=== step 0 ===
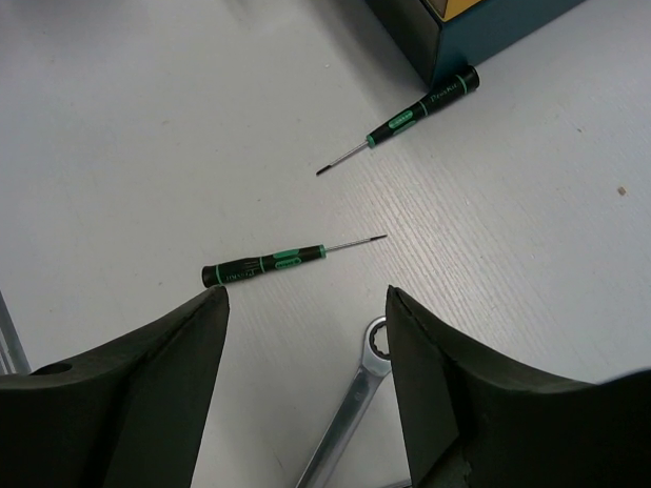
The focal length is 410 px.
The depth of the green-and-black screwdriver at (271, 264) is 323 mm.
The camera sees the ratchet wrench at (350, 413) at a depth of 301 mm.
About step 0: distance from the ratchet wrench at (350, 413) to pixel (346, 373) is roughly 29 mm
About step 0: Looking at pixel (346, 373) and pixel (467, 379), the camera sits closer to pixel (467, 379).
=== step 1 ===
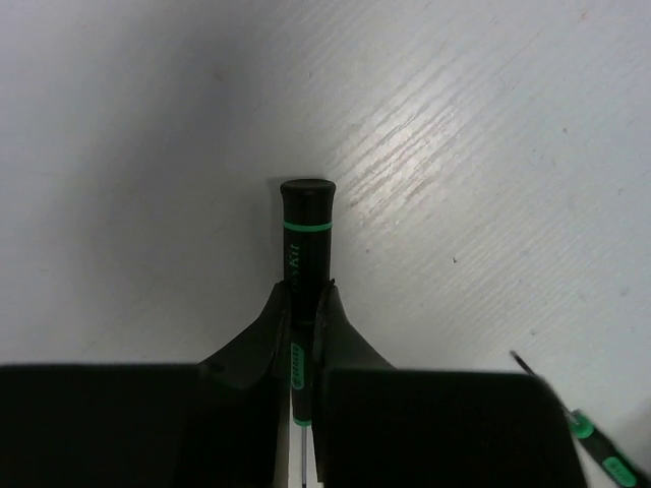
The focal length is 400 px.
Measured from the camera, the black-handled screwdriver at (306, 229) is 129 mm away.
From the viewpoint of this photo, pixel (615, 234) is 158 mm away.
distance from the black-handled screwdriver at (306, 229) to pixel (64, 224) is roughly 90 mm
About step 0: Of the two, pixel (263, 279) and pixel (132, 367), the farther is pixel (263, 279).
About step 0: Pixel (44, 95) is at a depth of 395 mm.
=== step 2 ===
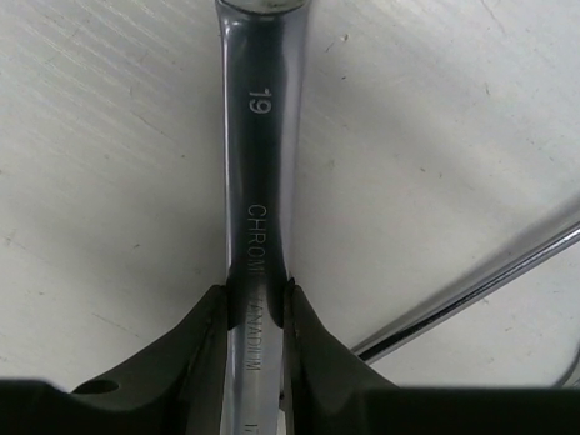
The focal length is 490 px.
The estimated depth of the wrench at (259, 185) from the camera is 126 mm.
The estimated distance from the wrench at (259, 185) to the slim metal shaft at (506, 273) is 79 mm.
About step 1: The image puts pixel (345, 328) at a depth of 101 mm.
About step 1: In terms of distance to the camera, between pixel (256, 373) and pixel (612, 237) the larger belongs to pixel (612, 237).
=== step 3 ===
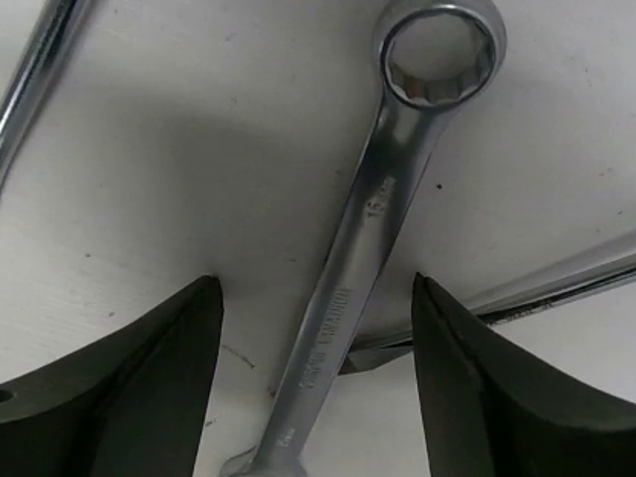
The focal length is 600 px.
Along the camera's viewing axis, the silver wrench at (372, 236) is 134 mm out.
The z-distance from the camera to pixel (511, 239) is 138 mm.
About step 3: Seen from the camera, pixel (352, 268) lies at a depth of 141 mm.
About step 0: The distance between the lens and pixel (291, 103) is 356 mm.
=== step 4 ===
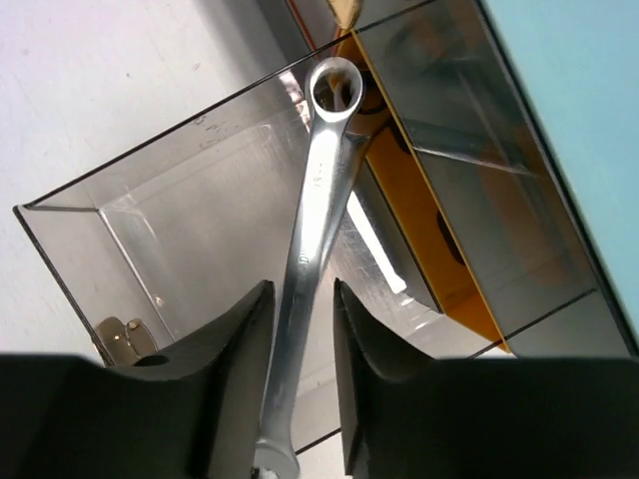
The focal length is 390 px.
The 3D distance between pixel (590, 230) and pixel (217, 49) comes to 296 mm.
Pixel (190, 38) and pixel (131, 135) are 88 mm apart.
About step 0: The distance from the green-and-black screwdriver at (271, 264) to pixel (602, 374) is 251 mm.
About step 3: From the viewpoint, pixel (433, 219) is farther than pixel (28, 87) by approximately 20 mm.
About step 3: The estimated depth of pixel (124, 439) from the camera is 84 mm.
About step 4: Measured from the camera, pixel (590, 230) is 91 mm away.
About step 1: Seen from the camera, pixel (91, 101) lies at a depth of 132 mm.
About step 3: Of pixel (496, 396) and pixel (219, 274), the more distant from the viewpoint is pixel (219, 274).
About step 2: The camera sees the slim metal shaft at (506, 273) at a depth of 146 mm.
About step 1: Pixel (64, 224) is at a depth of 144 mm.
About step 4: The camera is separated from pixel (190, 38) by 303 mm.
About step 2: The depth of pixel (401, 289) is 149 mm.
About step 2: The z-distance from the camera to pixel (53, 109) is 123 mm.
